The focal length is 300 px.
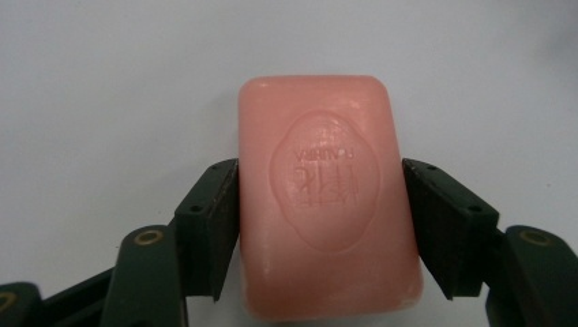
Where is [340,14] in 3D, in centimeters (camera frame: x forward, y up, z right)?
(14.4, 7.3, 2.5)

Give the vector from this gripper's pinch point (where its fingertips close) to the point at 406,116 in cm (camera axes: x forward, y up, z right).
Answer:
(1.6, 2.8, 4.2)

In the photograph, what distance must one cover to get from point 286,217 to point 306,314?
25 millimetres

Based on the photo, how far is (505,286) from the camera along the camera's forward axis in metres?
0.06

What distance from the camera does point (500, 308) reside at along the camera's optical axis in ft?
0.21

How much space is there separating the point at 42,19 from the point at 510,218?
8.72 inches

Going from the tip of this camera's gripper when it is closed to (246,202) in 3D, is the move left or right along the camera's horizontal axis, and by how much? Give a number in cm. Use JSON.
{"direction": "left", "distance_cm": 2.2}

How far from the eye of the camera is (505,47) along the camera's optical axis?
0.14 m

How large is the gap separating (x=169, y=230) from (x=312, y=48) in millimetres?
105

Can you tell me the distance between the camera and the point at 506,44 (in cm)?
14.4

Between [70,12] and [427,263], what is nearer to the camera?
[427,263]

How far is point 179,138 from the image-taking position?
4.77 inches

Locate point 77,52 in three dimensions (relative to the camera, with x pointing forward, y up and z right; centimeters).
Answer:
(13.1, 5.0, -9.5)

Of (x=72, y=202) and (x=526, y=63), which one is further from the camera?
(x=526, y=63)

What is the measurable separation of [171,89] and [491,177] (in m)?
0.14

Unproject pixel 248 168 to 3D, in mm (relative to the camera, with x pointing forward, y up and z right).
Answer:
(84, -1, -11)

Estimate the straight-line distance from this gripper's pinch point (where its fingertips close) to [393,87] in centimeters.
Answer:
5.9

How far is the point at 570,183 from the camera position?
0.403 ft

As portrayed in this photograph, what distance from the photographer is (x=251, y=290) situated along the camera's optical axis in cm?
7.7

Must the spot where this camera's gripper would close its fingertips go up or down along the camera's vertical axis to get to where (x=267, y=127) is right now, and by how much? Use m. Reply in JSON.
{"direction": "up", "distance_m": 0.018}

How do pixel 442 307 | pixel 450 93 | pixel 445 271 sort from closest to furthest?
pixel 445 271, pixel 442 307, pixel 450 93

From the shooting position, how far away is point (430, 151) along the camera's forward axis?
12.4 centimetres

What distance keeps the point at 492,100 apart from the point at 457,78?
0.02 m

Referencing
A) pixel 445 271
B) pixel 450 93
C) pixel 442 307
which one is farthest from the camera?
pixel 450 93

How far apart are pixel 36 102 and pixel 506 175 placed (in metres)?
0.20

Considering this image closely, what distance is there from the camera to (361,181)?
8.2 cm

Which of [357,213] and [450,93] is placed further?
[450,93]
